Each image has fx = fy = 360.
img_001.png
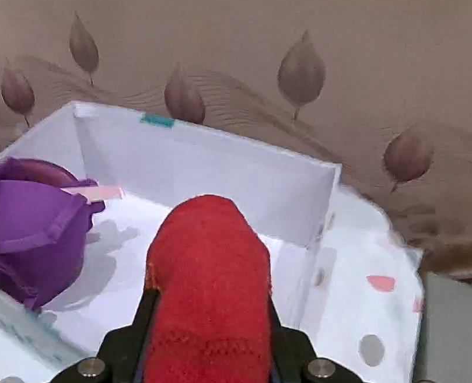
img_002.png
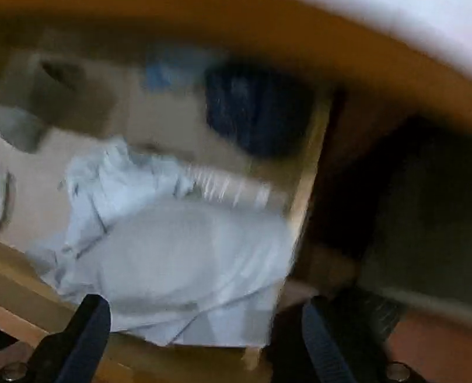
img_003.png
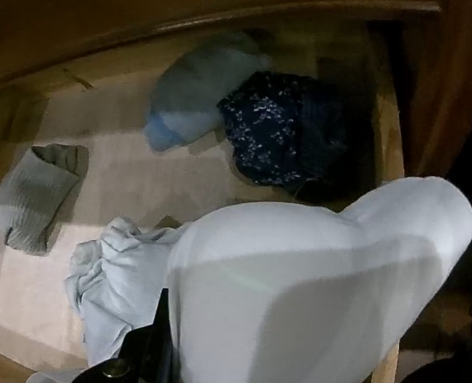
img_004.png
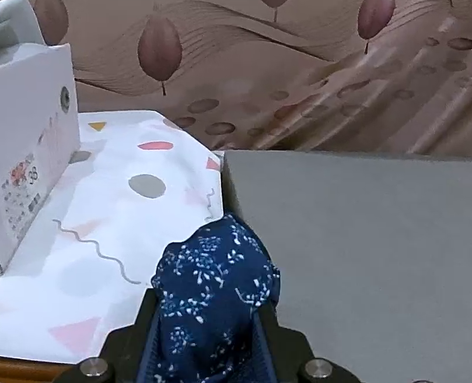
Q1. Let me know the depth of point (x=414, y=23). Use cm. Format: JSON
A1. {"estimate_cm": 37.0}

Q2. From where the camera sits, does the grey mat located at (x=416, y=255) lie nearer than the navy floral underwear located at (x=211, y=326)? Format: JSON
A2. {"estimate": false}

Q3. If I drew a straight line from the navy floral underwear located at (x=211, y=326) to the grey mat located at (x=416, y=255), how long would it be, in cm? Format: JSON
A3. {"estimate_cm": 24.1}

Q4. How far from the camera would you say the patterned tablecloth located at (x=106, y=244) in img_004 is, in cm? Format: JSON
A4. {"estimate_cm": 21.3}

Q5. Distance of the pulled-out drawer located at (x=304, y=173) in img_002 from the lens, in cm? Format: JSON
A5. {"estimate_cm": 25.5}

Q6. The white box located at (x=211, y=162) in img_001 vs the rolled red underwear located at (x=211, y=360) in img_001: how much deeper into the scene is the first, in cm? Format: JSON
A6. {"estimate_cm": 28.1}

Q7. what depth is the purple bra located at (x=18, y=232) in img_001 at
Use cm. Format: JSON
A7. {"estimate_cm": 24.7}

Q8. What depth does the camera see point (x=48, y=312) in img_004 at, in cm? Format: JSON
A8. {"estimate_cm": 15.7}

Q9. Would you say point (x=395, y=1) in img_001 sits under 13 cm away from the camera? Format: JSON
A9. {"estimate": false}

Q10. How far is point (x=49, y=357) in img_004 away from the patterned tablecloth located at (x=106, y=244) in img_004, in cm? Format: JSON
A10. {"estimate_cm": 9.0}

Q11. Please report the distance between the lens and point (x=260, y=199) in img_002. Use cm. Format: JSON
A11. {"estimate_cm": 32.0}

